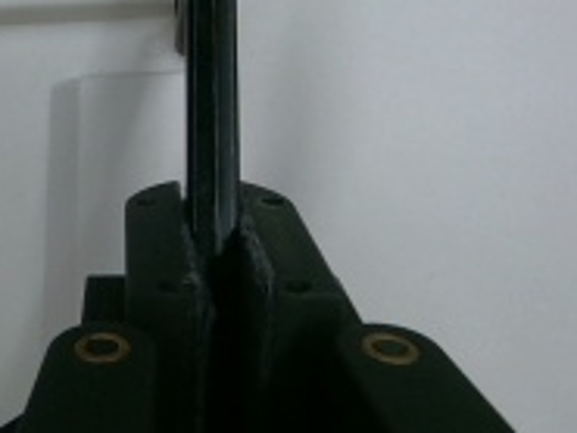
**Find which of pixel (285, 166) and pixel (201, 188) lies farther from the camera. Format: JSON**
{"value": "pixel (285, 166)"}

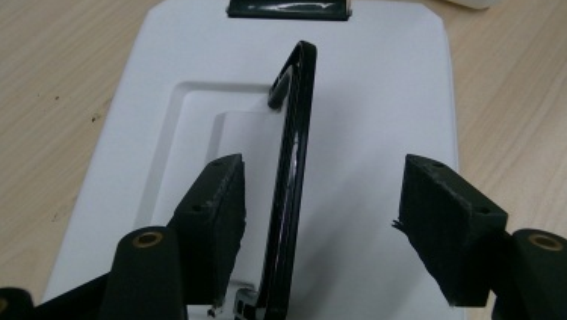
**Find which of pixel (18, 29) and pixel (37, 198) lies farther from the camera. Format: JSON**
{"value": "pixel (18, 29)"}

